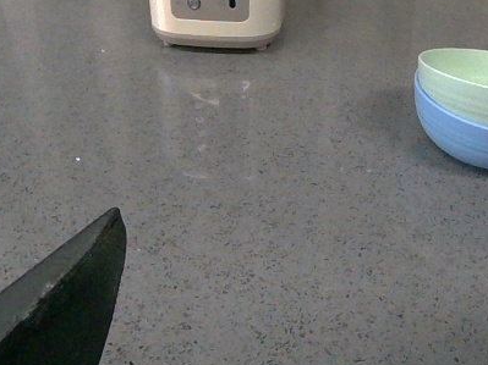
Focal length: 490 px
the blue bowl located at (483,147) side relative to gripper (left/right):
Right
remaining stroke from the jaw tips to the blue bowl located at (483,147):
0.22 meters
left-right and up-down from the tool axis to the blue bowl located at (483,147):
0.14 meters right, 0.12 meters down
